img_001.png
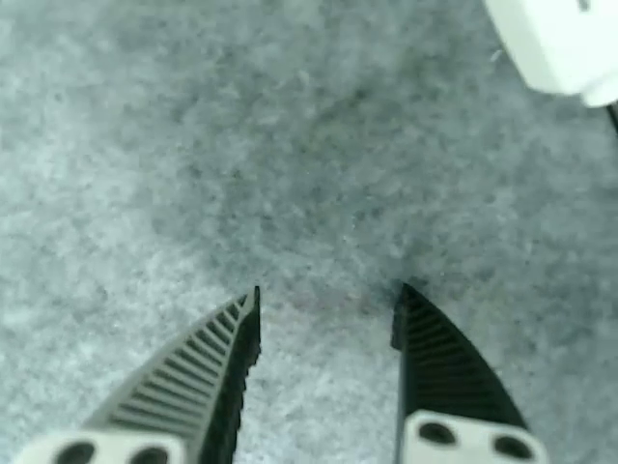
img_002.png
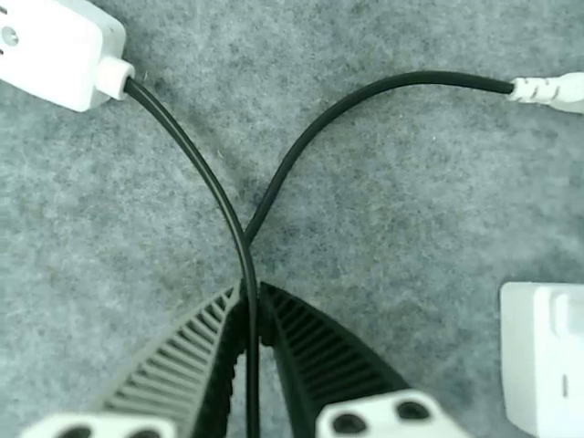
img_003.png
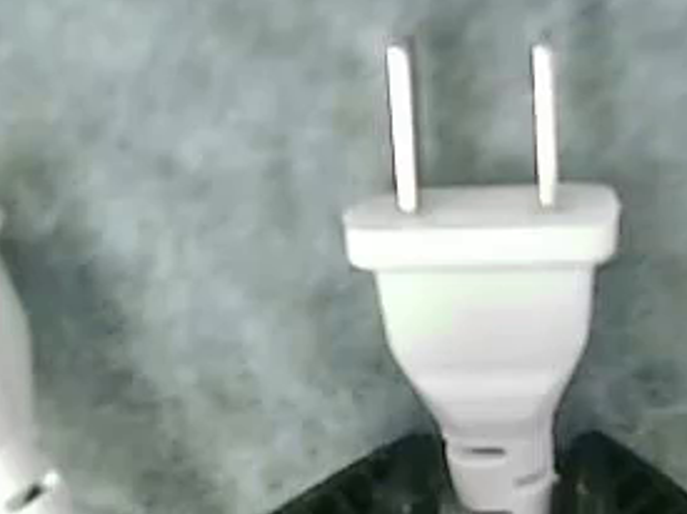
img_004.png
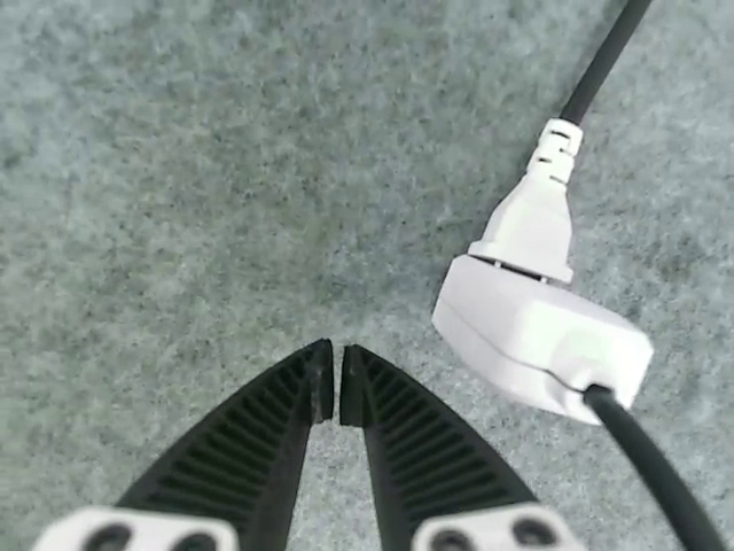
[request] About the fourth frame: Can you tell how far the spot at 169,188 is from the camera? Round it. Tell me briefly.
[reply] The spot at 169,188 sits 0.13 m from the camera.
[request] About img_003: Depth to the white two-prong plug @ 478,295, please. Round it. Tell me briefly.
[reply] Measured from the camera, the white two-prong plug @ 478,295 is 0.10 m away.
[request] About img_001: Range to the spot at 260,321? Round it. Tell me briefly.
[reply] Looking through the camera, the spot at 260,321 is about 0.12 m away.
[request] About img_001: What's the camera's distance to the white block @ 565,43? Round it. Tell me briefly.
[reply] Looking through the camera, the white block @ 565,43 is about 0.09 m away.
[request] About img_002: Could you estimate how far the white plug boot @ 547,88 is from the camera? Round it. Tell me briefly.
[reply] The estimated depth of the white plug boot @ 547,88 from the camera is 0.15 m.
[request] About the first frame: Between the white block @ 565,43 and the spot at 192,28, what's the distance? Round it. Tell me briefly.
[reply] Measured point to point, the white block @ 565,43 and the spot at 192,28 are 0.08 m apart.
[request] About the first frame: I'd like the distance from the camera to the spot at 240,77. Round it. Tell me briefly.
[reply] Seen from the camera, the spot at 240,77 lies at a depth of 0.11 m.
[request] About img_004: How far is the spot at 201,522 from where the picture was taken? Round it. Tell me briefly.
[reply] From the lens, the spot at 201,522 is about 0.07 m away.
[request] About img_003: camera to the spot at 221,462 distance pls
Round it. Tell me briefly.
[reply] Along the camera's viewing axis, the spot at 221,462 is 0.12 m out.
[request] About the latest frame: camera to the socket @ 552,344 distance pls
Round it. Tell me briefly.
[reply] The camera sees the socket @ 552,344 at a depth of 0.09 m.
